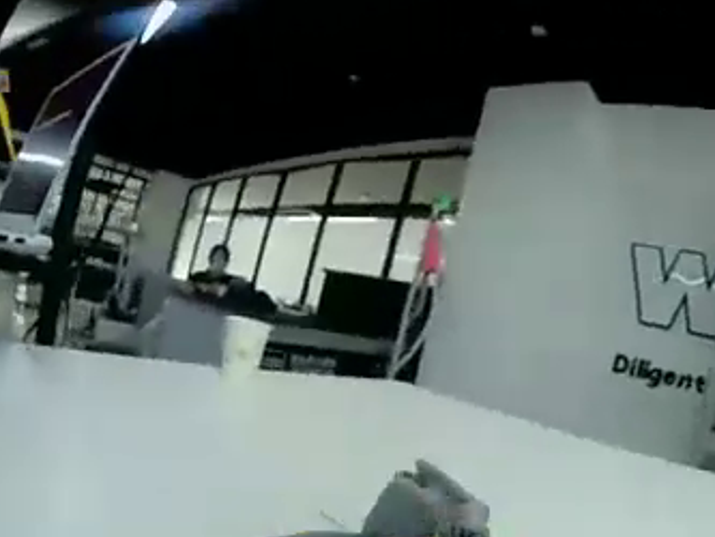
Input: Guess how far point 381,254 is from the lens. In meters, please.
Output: around 4.26 m
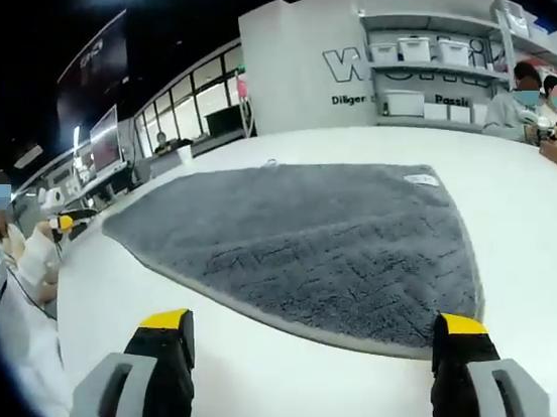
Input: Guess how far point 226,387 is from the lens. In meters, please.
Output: around 0.09 m
